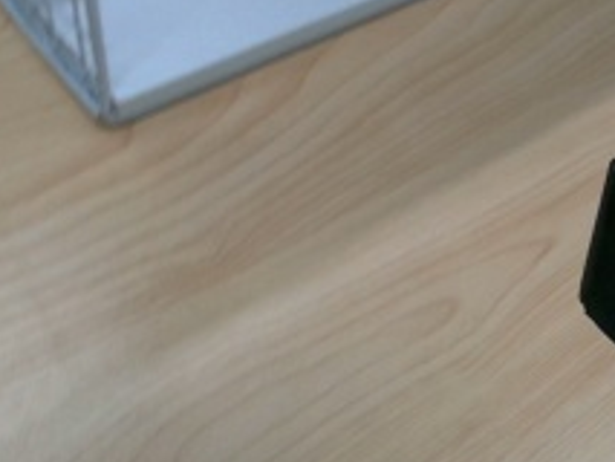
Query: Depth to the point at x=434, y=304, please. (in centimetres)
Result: 21.4 centimetres
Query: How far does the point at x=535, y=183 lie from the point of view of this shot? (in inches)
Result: 10.0 inches
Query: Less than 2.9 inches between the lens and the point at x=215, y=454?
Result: no
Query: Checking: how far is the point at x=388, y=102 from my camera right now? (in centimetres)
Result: 27.3 centimetres
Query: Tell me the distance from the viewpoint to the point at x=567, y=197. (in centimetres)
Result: 25.1 centimetres
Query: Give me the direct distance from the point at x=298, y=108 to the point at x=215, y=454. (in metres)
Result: 0.146 metres
